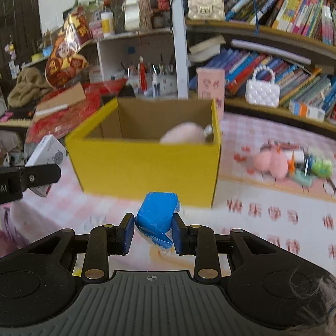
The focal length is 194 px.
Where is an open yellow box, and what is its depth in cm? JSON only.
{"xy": [147, 171], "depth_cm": 27.8}
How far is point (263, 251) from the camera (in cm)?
6.9
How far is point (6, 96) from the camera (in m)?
1.75
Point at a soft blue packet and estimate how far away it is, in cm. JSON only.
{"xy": [156, 216], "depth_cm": 13.2}
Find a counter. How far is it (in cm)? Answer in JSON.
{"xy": [261, 186], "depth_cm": 32.2}
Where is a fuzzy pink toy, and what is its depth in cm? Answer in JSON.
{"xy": [272, 163], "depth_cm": 32.1}
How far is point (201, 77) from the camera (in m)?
0.49
